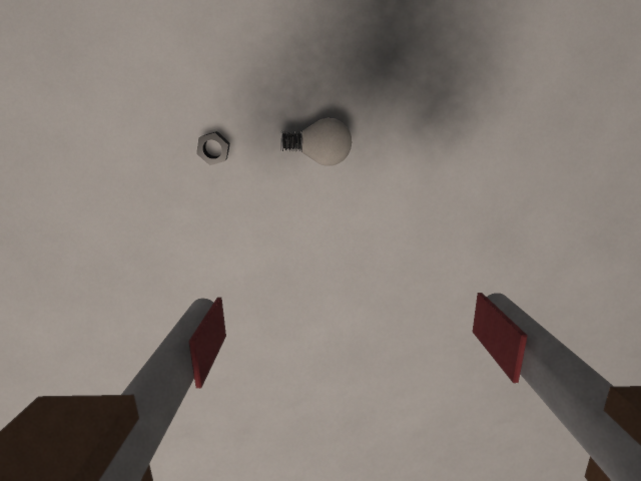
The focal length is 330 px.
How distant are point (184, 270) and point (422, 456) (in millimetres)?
363

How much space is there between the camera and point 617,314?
0.345 m

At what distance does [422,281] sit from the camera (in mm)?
297

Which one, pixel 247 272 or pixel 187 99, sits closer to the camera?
pixel 187 99

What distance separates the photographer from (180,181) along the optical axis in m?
0.237

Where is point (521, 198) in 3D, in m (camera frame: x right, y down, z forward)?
(0.169, -0.035, 0.276)

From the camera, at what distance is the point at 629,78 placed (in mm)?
246

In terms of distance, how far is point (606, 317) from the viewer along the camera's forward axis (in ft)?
1.130

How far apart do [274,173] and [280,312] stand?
0.123 meters

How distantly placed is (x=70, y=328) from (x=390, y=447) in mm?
356

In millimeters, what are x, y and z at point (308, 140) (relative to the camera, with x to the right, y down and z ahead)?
(-7, -64, 212)

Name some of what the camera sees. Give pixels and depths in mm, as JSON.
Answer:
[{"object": "nut", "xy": [204, 152], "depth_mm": 223}, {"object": "bulb", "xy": [321, 141], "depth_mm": 209}]

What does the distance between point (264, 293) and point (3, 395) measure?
252mm

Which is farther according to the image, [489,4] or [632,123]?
[632,123]

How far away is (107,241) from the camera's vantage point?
24.8cm

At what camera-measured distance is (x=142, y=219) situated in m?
0.244

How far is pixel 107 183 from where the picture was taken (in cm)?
23.1

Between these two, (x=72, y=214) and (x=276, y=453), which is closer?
(x=72, y=214)
